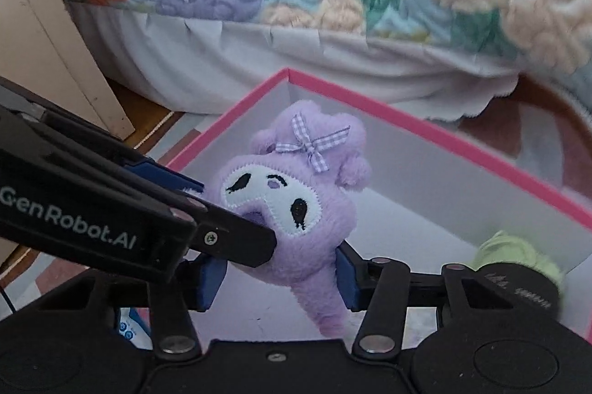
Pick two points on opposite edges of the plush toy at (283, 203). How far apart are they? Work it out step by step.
Physical size ≈ 8.4 cm
Edge pixels: (270, 283), (300, 101)
Size in pixels = √((300 − 270)² + (283 − 101)²) = 184 px
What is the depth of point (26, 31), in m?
0.258
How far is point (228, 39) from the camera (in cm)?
33.1
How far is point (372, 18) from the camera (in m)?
0.263
